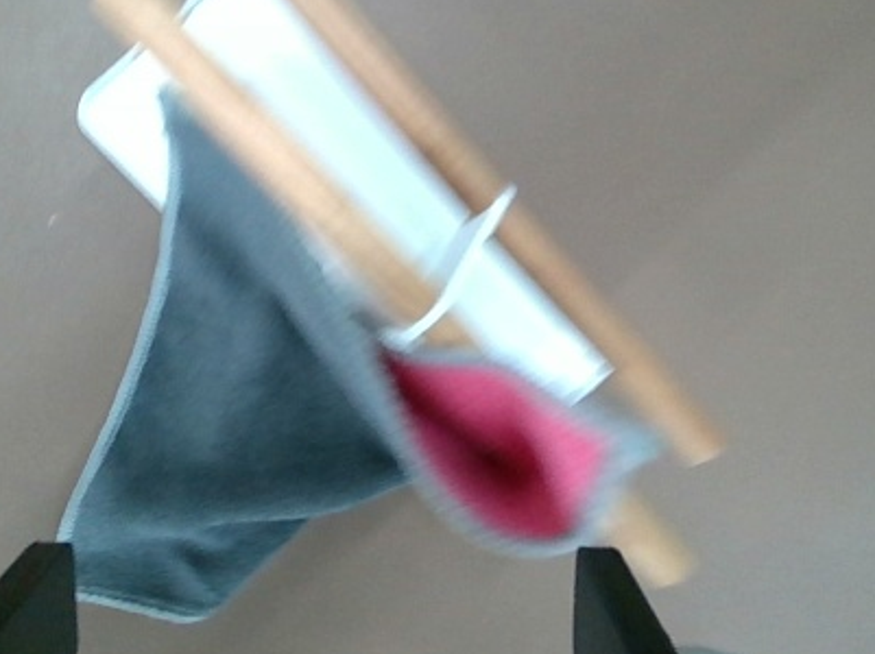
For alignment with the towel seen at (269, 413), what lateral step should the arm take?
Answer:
left: 3.7 centimetres
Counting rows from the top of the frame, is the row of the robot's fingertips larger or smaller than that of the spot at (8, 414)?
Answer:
larger
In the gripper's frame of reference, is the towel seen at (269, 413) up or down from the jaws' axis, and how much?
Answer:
down: 2.3 centimetres
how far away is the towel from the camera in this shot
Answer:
34.6 centimetres
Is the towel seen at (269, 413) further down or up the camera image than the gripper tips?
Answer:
up
